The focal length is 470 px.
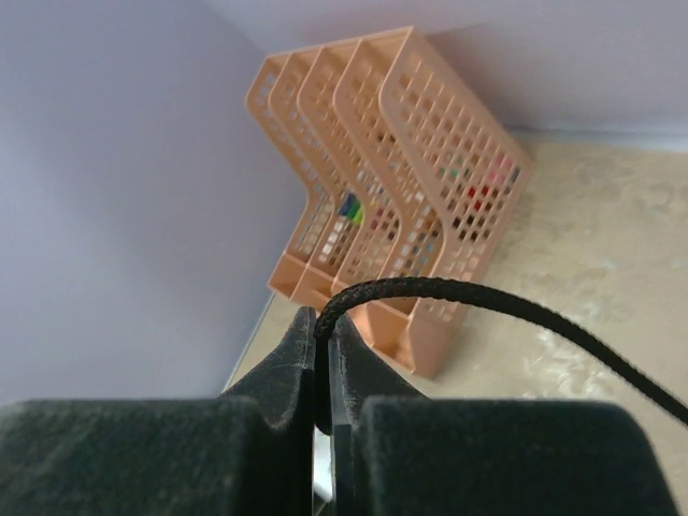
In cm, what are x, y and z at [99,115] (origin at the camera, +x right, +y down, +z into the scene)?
(-39.3, -22.8, 73.4)

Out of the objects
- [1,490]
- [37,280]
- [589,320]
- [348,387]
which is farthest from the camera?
[37,280]

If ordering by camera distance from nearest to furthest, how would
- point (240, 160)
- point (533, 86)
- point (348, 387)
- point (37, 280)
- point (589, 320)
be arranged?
1. point (348, 387)
2. point (589, 320)
3. point (533, 86)
4. point (37, 280)
5. point (240, 160)

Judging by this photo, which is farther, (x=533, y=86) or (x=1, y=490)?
(x=533, y=86)

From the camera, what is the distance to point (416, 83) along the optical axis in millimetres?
480

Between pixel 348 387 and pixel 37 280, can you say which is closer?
pixel 348 387

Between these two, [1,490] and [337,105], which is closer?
[1,490]

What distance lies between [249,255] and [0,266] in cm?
42.3

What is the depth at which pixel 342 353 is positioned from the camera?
10.2 cm

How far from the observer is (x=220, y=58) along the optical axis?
82.1cm

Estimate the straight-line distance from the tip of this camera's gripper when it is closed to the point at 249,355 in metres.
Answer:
0.825

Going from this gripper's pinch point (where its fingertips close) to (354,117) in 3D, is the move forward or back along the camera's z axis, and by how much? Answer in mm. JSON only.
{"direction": "forward", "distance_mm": 392}

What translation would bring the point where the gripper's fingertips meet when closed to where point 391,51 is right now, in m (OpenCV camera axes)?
(0.059, -0.244, 0.366)

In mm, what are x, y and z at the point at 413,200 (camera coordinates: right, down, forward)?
(92, -76, 628)

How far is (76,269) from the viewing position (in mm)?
771

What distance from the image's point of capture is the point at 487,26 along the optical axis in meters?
0.494

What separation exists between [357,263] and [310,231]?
16.1cm

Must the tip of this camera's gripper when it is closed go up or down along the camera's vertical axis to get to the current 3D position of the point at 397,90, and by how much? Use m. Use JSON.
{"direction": "up", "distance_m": 0.185}

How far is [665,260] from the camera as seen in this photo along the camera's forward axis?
1.572 ft

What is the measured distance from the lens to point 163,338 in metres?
0.888

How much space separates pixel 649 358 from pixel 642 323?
0.119 feet

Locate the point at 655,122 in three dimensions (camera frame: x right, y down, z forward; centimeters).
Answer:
(34.4, -15.0, 52.6)

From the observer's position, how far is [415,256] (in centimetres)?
65.9

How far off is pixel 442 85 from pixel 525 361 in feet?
1.054

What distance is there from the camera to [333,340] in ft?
0.365

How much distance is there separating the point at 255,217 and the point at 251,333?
0.249 m

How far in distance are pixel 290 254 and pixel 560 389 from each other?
47.6cm
